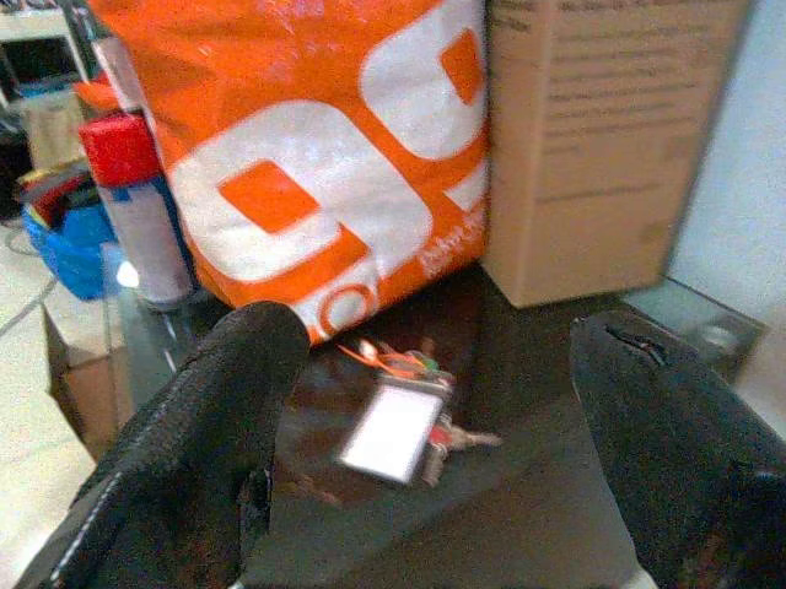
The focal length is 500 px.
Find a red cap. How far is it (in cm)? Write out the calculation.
Pixel: (118, 144)
Edge pixels: (110, 117), (130, 183)
Span in pixels = √((130 − 110)² + (183 − 117)²) = 69 px
Physical span ≈ 5.7 cm
Distance from the camera = focal length × physical span / span in pixels = 500 × 5.7 / 69 = 41.3 cm
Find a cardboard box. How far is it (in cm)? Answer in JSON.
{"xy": [604, 85], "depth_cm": 39.4}
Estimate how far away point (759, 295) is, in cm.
49.0
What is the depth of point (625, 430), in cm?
8.0
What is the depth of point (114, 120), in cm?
42.7
